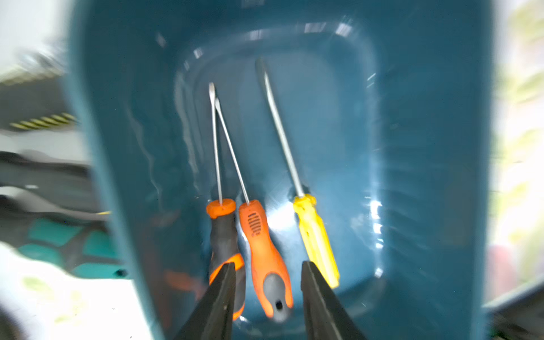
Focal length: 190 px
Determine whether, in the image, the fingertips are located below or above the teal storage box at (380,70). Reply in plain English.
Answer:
In the image, the fingertips are below the teal storage box at (380,70).
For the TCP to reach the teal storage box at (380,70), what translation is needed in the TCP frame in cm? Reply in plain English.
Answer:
You'd move 7.7 centimeters to the right, 8.4 centimeters up and 8.3 centimeters forward.
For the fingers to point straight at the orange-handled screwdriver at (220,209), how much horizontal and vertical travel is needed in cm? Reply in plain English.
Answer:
The move is 3.5 centimeters to the left and 0.2 centimeters up.
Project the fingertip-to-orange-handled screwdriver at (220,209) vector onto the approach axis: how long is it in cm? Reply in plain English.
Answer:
The orange-handled screwdriver at (220,209): 4.6 centimeters.
